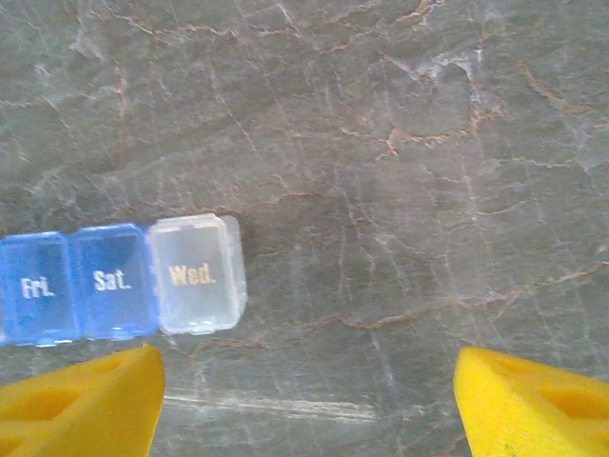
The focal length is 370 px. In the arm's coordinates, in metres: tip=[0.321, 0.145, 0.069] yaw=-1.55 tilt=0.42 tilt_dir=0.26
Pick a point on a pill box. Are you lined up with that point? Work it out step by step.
Pill box: pixel (197, 252)
Going straight down, the gripper lands at: (323, 308)
Gap right in the image ≈ -0.041 m
Gap up in the image ≈ 0.025 m
Image right, in the arm's axes = (cos(yaw), sin(yaw)) = (cos(-1.55), sin(-1.55)) = (0.021, -1.000)
Image up, in the arm's axes = (-sin(yaw), cos(yaw)) = (1.000, 0.021)
Move = gap right · image right + gap up · image up = -0.041 · (0.021, -1.000) + 0.025 · (1.000, 0.021) = (0.024, 0.042) m
Target = tip + move = (0.321, 0.145) + (0.024, 0.042) = (0.345, 0.187) m
Distance to move = √(0.024² + 0.042²) = 0.048 m
Lined up (within 0.02 m)? 0.048 ≥ 0.02, so no
